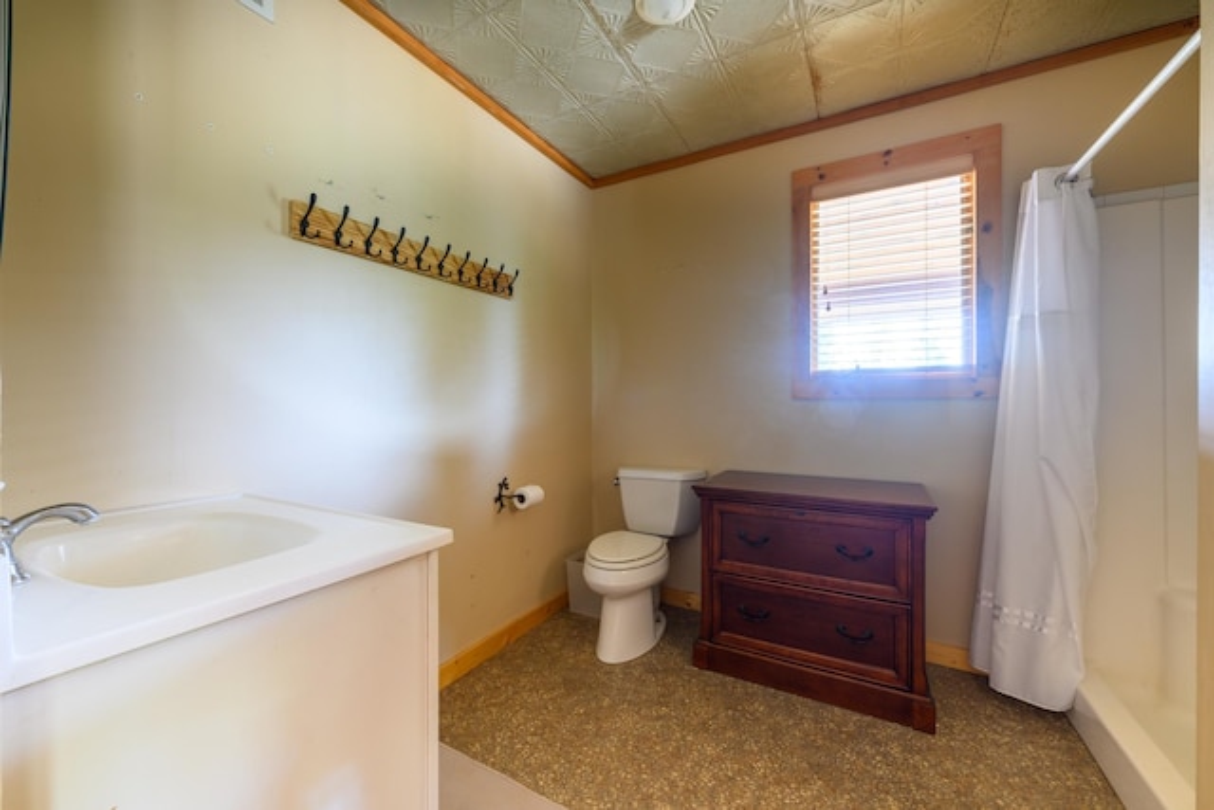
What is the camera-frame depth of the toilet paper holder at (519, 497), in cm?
210.4
